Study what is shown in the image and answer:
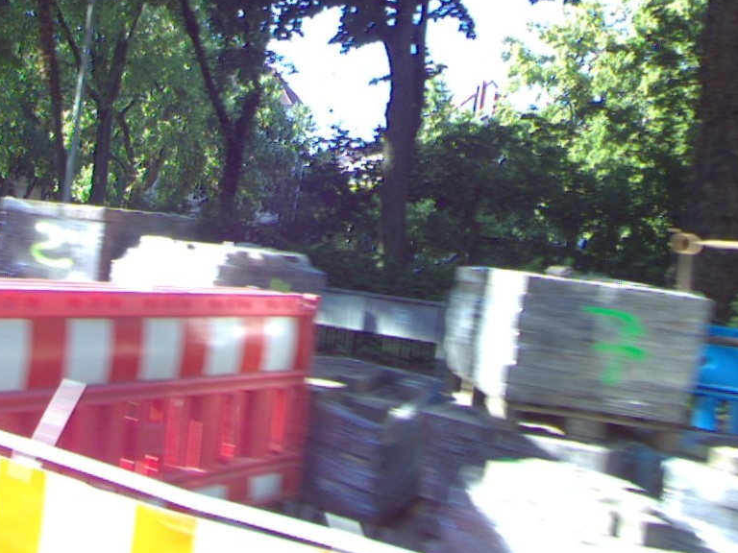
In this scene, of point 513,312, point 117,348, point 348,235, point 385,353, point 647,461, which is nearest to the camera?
point 117,348

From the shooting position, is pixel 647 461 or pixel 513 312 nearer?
pixel 513 312

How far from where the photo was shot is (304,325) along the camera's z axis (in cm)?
471

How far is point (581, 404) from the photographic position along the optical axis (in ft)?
14.6

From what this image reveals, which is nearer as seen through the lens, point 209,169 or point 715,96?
point 715,96

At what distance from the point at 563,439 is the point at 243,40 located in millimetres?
12590

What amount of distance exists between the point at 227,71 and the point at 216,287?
10718 mm

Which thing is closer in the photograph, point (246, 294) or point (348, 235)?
point (246, 294)

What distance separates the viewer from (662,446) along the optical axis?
462 cm

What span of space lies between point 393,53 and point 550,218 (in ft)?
13.6

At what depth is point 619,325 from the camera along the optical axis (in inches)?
173

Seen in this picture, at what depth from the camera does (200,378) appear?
4125 millimetres

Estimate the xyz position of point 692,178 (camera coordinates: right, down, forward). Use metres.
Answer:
(4.10, -1.23, 12.99)

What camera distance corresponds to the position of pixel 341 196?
15634 mm

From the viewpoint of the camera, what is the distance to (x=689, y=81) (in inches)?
541

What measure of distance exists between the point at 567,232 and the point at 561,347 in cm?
1000

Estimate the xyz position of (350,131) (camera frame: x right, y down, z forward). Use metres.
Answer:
(-0.34, -2.36, 16.00)

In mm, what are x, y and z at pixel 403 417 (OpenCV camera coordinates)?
(166, 722, 5164)

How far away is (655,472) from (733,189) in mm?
7177

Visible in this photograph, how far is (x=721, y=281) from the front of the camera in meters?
11.7

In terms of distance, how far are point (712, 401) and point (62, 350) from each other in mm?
4520

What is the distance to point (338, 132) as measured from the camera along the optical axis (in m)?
16.0

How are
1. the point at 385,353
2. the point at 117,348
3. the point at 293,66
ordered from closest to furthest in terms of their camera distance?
the point at 117,348, the point at 385,353, the point at 293,66
